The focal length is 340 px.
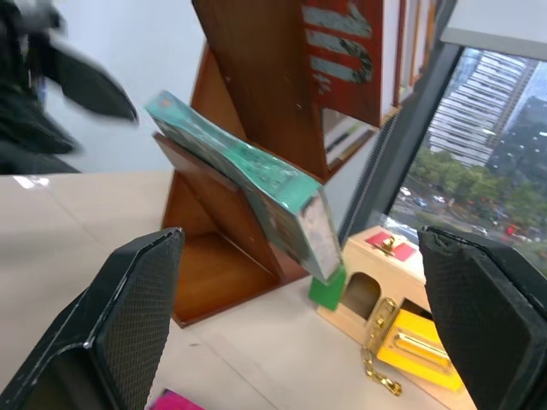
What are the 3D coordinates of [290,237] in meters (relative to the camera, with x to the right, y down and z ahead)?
(0.021, 0.032, 0.342)

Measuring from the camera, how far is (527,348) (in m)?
0.059

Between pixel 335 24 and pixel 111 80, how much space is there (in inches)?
7.59

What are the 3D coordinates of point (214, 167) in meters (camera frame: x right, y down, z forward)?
(-0.059, -0.040, 0.359)

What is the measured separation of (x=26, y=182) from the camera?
0.570 metres

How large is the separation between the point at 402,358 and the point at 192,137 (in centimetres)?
34.6

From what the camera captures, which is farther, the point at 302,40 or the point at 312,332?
the point at 312,332

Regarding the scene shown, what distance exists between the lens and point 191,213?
20.21 inches

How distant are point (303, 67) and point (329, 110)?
0.066 metres

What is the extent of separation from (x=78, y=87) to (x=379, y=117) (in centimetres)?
25.8

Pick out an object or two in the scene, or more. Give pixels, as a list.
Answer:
- wooden bookshelf (257, 102)

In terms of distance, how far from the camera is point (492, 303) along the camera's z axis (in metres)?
0.067

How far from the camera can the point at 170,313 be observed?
9.1cm

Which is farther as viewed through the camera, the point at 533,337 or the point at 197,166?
the point at 197,166

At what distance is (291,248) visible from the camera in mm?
377

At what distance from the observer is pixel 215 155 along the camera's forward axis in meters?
0.325

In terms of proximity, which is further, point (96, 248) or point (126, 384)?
point (96, 248)

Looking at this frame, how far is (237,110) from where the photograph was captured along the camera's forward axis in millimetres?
492
